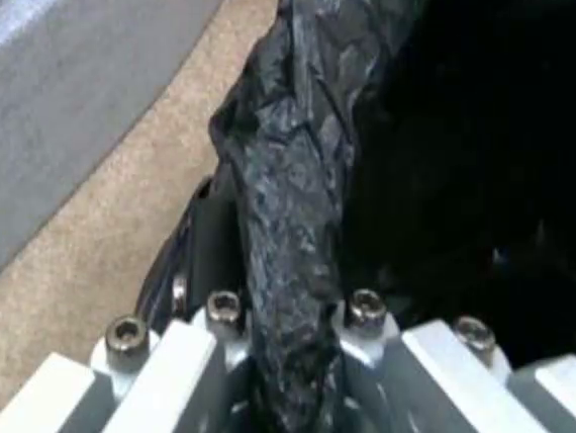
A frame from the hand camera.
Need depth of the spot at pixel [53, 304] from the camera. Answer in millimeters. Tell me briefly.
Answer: The z-distance from the camera to the spot at pixel [53, 304] is 430 mm.
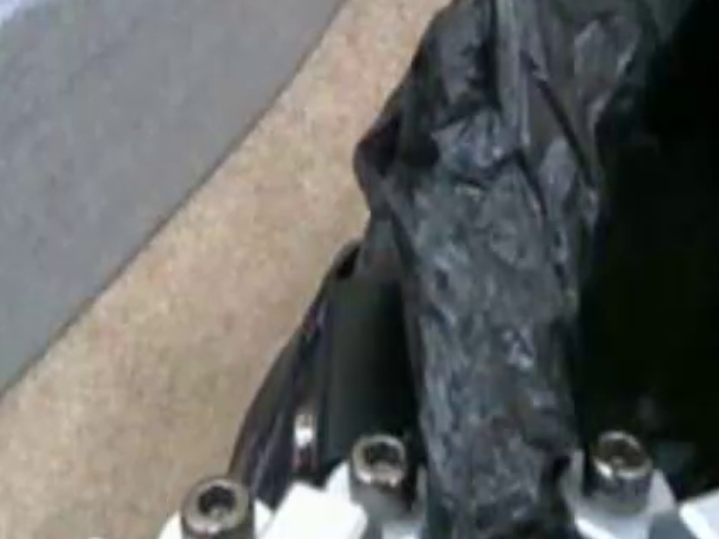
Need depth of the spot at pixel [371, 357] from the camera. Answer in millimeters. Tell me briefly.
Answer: The z-distance from the camera to the spot at pixel [371, 357] is 114 mm.
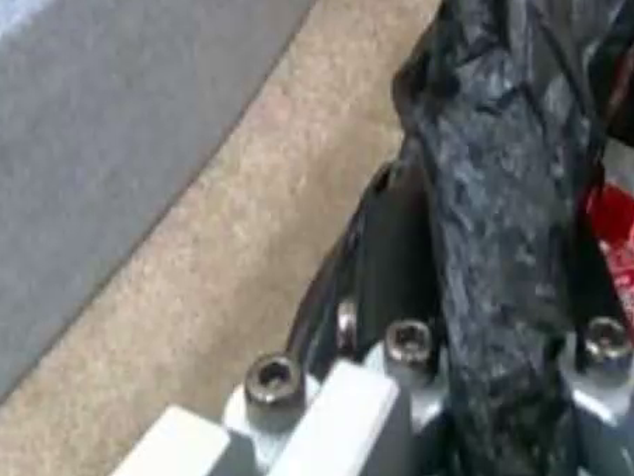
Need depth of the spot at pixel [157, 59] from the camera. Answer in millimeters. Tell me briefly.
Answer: The z-distance from the camera to the spot at pixel [157, 59] is 448 mm.
